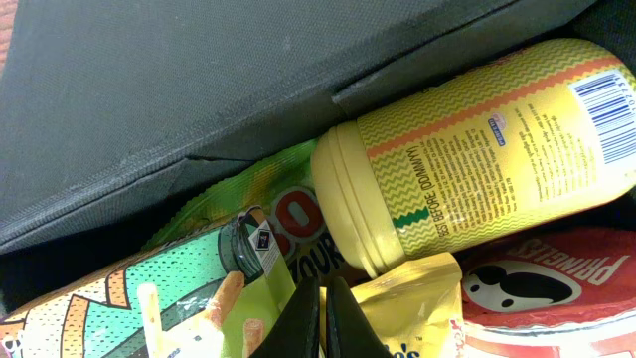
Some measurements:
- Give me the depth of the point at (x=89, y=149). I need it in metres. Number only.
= 0.089
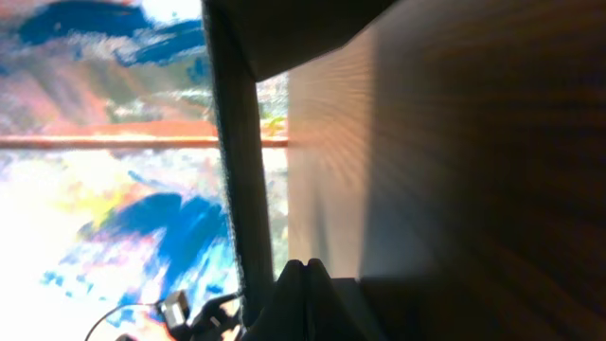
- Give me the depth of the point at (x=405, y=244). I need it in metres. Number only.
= 0.193
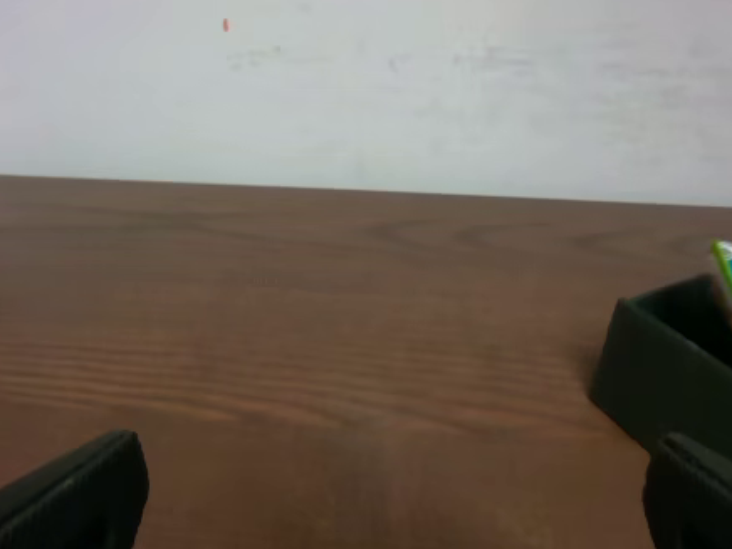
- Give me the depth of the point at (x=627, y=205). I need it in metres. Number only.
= 0.577
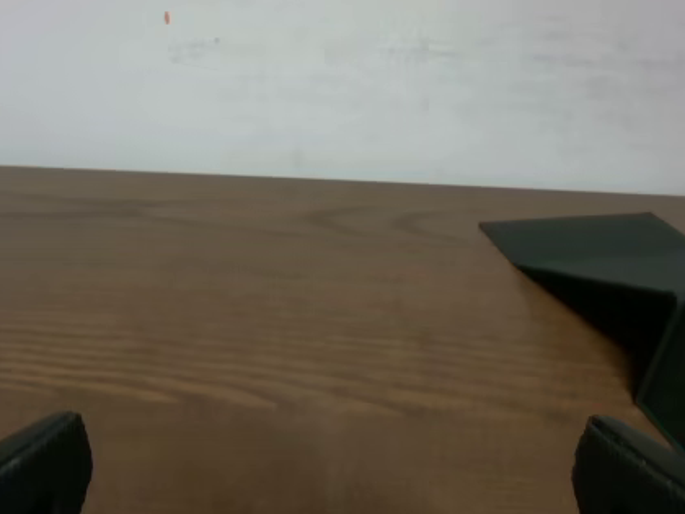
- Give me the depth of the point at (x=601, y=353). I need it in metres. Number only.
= 0.373
